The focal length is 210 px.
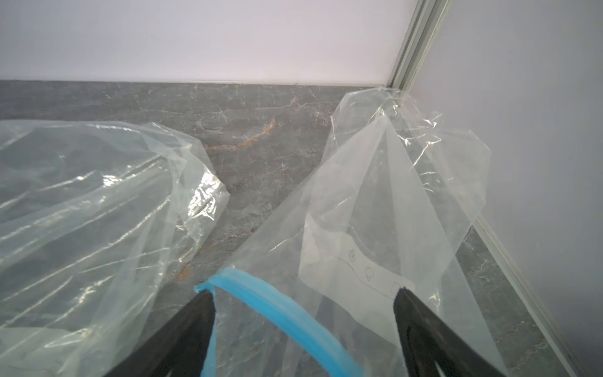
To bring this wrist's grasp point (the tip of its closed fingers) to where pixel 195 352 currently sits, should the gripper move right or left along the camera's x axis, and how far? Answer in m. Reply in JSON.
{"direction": "left", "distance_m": 0.044}

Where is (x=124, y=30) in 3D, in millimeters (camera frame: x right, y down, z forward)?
(-279, -221, 328)

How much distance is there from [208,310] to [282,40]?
395mm

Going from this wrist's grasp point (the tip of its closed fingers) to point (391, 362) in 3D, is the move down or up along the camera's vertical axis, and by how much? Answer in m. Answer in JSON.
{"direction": "down", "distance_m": 0.076}

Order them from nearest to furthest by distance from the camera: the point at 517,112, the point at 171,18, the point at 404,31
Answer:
the point at 517,112 → the point at 171,18 → the point at 404,31

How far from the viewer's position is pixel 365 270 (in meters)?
0.200

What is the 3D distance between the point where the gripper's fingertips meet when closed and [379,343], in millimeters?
115

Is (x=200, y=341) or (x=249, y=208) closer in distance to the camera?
(x=200, y=341)

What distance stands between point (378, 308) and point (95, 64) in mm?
529

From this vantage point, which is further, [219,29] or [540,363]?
[219,29]

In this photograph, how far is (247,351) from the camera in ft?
0.515

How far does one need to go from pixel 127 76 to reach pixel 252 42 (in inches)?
8.90

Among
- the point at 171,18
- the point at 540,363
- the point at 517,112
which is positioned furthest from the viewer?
the point at 171,18

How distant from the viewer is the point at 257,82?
1.302 feet

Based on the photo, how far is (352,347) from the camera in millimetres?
163

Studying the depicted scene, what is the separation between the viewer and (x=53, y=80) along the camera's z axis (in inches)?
13.09

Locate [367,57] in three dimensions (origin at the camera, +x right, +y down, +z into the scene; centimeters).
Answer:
(12.4, -22.6, 40.5)

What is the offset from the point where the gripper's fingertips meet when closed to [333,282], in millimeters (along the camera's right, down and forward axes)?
(27, 33, 96)

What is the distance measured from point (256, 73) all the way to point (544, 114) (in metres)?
0.419

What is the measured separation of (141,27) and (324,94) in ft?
1.003

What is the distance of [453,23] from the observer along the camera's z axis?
35.4 centimetres

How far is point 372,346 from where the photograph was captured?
0.165m

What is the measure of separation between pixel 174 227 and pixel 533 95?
0.438 meters

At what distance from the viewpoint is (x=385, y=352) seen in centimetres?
16.3

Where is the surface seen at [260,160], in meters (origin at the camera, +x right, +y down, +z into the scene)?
(-0.055, -0.028, 0.273)

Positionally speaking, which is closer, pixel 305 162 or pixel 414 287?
pixel 414 287

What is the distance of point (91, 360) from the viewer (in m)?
0.146
